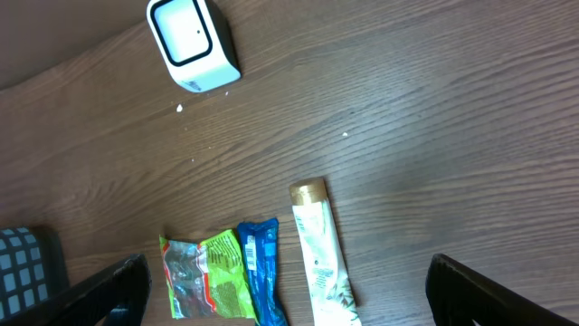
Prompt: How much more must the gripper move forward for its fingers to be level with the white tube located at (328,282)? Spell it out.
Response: two hundred eight millimetres

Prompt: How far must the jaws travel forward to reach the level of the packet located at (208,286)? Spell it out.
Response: two hundred sixty-six millimetres

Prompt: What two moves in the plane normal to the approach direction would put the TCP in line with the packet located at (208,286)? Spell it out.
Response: left: one hundred twenty-five millimetres, down: three hundred one millimetres

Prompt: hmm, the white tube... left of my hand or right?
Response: right

